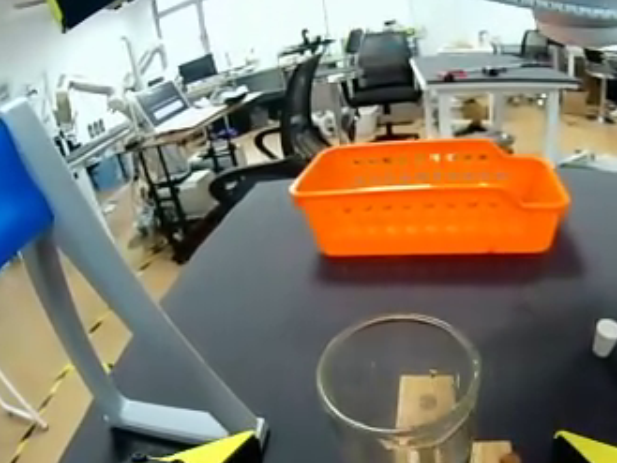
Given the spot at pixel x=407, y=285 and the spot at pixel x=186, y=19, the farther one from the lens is the spot at pixel x=186, y=19.
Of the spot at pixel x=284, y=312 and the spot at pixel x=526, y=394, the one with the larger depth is the spot at pixel x=284, y=312.
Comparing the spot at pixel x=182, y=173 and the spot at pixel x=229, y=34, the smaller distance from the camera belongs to the spot at pixel x=182, y=173.
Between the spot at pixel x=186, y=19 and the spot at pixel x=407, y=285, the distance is 6.39 meters.
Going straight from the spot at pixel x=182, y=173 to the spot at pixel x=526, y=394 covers 2.78 meters.
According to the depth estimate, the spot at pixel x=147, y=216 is 2.74 meters from the camera.
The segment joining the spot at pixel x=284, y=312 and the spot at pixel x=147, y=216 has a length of 2.63 meters.
